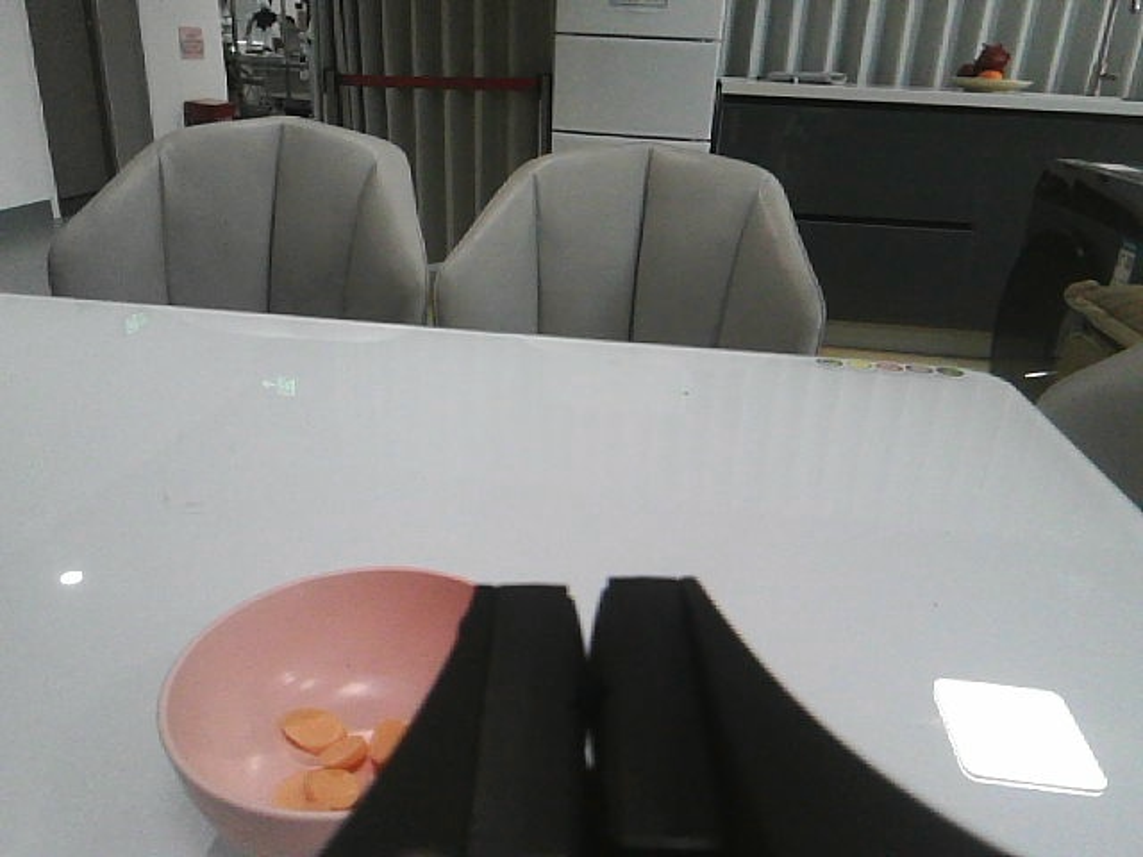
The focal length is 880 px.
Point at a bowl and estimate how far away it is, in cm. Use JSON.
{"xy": [354, 643], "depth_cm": 37.7}
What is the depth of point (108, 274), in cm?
113.2
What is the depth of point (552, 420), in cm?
69.1
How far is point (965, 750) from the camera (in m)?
0.38
